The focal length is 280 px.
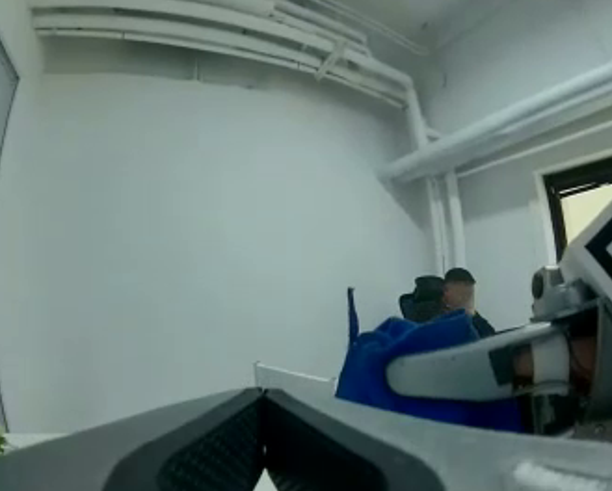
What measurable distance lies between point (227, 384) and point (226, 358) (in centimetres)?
17.2

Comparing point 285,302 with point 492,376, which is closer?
point 492,376

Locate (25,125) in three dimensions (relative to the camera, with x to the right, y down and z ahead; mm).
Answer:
(-1711, -776, 1155)

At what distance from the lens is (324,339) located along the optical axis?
2.04 metres

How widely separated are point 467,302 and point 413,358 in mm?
1914

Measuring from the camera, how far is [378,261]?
2.42 metres

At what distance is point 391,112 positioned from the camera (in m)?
2.93

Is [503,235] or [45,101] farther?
[503,235]

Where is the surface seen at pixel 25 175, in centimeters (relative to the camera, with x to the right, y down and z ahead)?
(-160.1, -42.2, 112.5)

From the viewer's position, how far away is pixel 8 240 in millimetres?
1004

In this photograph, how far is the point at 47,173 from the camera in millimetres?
1219

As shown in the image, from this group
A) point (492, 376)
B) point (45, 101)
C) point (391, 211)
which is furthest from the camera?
point (391, 211)

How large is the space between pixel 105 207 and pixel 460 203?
281.1 centimetres

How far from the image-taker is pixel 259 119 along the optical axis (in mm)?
2100

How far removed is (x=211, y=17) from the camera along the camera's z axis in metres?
1.46

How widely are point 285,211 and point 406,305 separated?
3.587ft

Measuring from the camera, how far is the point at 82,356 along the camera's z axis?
1.17 metres

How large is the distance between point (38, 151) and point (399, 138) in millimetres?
3139

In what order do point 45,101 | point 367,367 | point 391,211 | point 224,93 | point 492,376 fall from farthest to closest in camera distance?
point 391,211
point 224,93
point 45,101
point 367,367
point 492,376

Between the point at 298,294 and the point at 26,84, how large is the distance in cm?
235.4

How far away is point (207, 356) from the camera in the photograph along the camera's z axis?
1586 mm

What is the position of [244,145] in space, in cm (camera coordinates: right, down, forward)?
(-44.2, -74.5, 198.8)

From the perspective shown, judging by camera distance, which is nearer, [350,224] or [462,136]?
[462,136]
